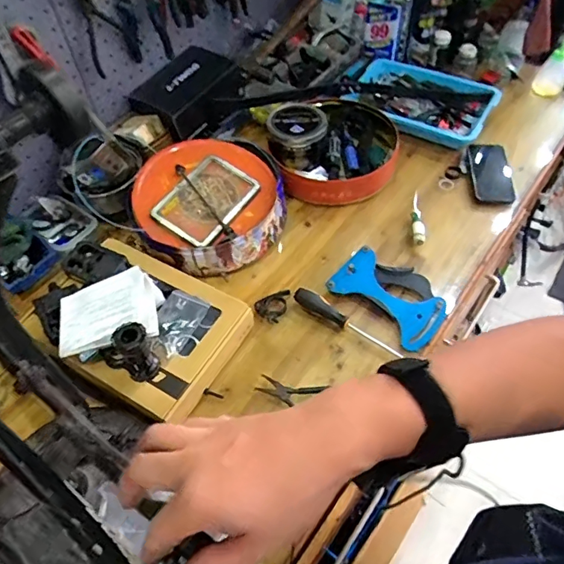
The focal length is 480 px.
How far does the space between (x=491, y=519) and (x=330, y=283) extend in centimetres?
46.8

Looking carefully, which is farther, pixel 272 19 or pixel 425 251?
pixel 272 19

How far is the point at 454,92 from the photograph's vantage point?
1.18 meters

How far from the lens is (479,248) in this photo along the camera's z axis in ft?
3.05

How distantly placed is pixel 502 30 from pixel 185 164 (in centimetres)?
89.4

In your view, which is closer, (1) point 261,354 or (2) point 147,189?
(1) point 261,354

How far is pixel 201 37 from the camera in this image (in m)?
1.07

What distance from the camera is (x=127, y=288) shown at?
2.390 ft

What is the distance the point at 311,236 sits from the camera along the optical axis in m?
0.95

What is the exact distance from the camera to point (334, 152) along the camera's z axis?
1.03 meters

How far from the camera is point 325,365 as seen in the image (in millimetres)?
777

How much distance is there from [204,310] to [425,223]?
0.47 m

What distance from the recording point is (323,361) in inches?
30.77

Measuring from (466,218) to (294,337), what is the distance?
0.45 meters

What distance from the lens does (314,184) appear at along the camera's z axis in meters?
0.97

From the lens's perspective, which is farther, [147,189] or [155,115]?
[155,115]

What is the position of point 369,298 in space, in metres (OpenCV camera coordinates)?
(0.152, 0.029, 0.831)

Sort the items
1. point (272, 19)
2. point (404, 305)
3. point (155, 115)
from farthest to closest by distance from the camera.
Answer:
point (272, 19) > point (155, 115) > point (404, 305)

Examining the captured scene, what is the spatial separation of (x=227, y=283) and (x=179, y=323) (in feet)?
0.48

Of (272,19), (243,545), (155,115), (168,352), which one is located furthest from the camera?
(272,19)

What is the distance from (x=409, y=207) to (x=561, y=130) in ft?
2.32

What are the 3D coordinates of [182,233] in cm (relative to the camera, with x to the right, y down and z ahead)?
(-18.0, -8.8, 86.5)

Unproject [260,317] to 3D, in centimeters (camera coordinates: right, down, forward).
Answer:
(-3.8, 6.2, 83.7)
